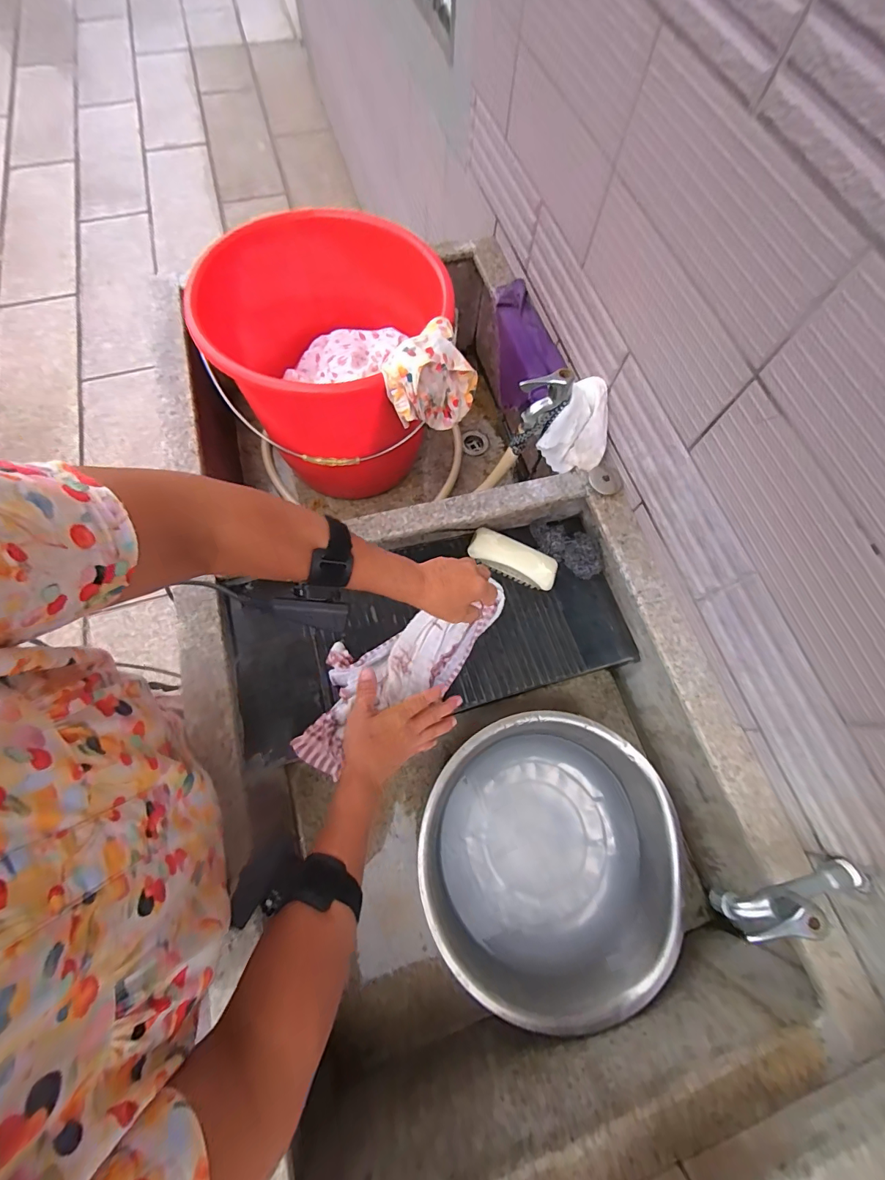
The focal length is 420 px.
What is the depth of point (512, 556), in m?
0.593
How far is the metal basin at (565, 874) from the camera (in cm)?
56.8
